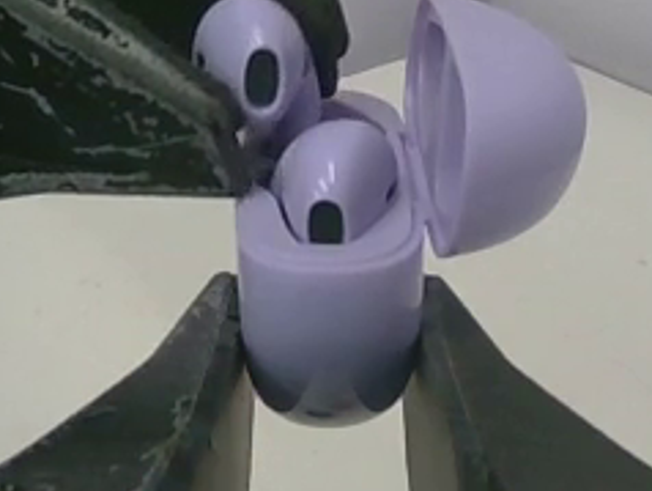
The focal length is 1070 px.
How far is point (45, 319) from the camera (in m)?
0.61
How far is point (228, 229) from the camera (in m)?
0.69
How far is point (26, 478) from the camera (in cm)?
8.0
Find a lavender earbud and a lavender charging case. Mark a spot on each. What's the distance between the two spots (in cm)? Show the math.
Lavender earbud: pixel (335, 179), depth ≈ 11.1 cm
Lavender charging case: pixel (489, 144), depth ≈ 10.4 cm
Difference across the image ≈ 1.5 cm
Depth difference = 11.1 - 10.4 = 0.7 cm
Total distance = √(difference across the image² + depth difference²) = √(1.5² + 0.7²) = 1.7 cm
